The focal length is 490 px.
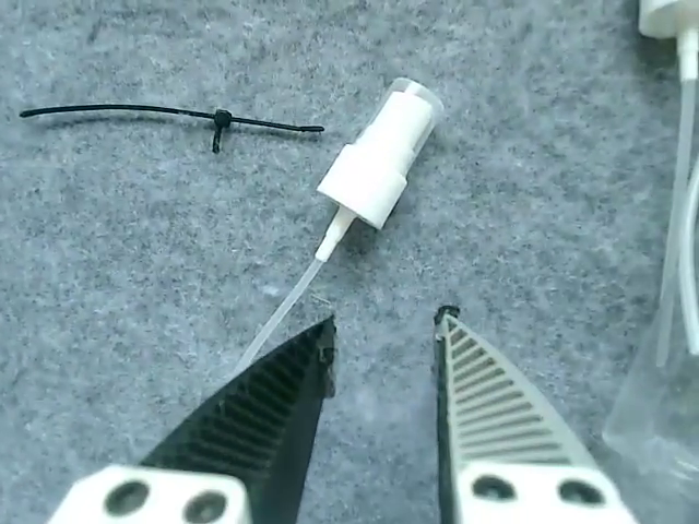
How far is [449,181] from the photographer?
157 mm

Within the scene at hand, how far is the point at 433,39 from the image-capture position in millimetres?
158

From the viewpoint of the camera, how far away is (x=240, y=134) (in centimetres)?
17.0

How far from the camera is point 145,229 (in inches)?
6.97

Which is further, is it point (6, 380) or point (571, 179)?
point (6, 380)

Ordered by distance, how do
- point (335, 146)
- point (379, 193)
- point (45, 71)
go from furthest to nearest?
point (45, 71), point (335, 146), point (379, 193)

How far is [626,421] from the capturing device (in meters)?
0.149

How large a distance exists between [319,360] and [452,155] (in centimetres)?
7.8

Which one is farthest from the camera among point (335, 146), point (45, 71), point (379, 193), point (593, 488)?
point (45, 71)

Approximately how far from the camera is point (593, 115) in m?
0.150

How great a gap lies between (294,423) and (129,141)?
0.127 meters

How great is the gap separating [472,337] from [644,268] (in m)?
0.065

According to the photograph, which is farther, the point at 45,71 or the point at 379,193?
the point at 45,71

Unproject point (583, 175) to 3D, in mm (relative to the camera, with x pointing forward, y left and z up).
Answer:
(150, -71, 27)

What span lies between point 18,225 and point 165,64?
83mm

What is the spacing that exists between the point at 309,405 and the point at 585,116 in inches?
4.62

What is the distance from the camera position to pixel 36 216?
18.5 cm

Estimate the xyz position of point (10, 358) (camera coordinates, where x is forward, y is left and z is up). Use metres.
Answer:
(0.188, 0.129, -0.036)

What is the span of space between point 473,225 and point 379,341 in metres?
0.048

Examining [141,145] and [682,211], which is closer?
[682,211]

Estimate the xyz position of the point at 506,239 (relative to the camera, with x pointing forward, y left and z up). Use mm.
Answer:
(154, -49, 7)

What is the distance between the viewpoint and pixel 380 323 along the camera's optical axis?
16.2 cm

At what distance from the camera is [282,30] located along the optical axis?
6.56 inches
